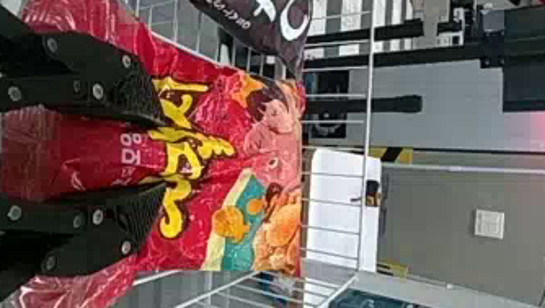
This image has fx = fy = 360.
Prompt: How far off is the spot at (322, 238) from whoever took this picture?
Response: Roughly 92.0 cm.

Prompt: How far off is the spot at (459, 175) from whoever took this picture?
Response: Roughly 179.7 cm.

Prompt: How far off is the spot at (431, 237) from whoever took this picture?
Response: Roughly 184.8 cm.

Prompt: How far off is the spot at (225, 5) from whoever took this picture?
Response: Roughly 22.7 cm.

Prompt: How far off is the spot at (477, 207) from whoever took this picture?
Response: Roughly 174.6 cm.

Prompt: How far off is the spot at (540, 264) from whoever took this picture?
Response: Roughly 160.3 cm.

